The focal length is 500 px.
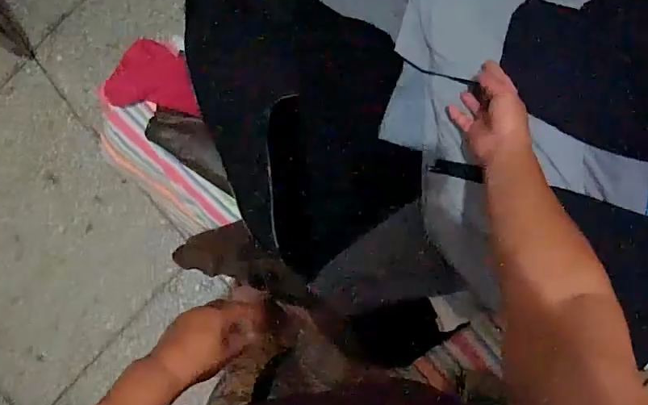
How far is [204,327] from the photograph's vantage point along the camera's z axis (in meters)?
0.48

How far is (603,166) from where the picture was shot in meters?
0.58

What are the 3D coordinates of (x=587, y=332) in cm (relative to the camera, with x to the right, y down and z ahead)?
(19.1, 9.2, 31.5)

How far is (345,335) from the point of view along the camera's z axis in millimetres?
790

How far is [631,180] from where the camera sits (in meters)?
0.56

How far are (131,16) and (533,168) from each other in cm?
123.1

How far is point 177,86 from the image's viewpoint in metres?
0.70

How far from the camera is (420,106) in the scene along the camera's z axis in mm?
665

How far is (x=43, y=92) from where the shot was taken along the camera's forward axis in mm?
1299

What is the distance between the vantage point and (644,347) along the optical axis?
58.4 cm

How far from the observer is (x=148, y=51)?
72.3cm

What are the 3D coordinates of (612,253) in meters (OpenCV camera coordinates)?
(0.389, 0.062, 0.588)

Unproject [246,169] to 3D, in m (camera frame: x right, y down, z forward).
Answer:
(-0.112, -0.049, 0.712)
